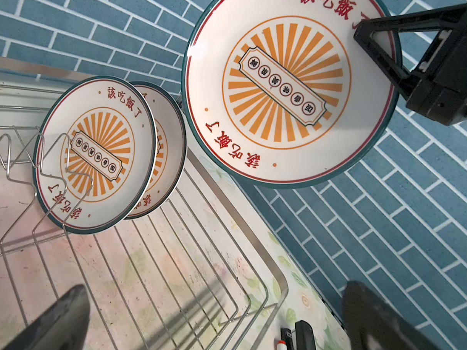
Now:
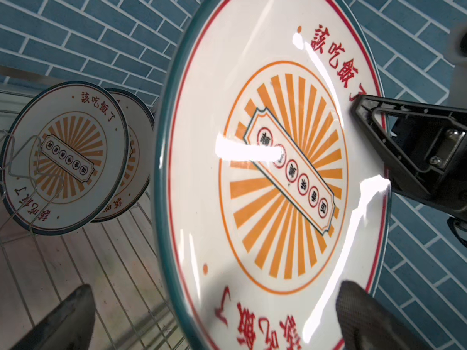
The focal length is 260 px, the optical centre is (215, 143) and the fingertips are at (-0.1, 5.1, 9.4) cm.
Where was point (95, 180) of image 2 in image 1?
[124, 177]
